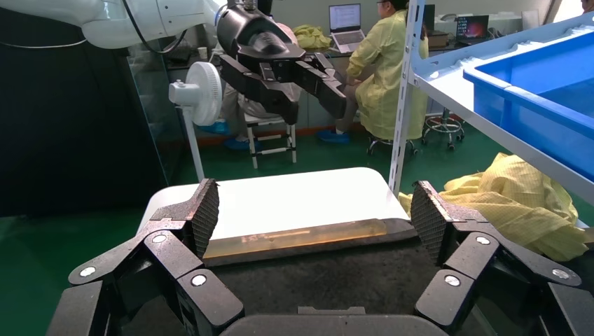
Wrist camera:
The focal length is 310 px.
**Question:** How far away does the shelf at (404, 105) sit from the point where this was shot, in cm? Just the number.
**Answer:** 65.8

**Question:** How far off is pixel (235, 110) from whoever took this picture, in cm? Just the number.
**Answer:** 234.1

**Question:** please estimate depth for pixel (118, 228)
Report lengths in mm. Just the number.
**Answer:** 1868

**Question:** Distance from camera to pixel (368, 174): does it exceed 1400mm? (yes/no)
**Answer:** No

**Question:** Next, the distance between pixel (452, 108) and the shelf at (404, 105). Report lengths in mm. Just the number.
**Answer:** 178

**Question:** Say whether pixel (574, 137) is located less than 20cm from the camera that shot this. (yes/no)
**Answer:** No

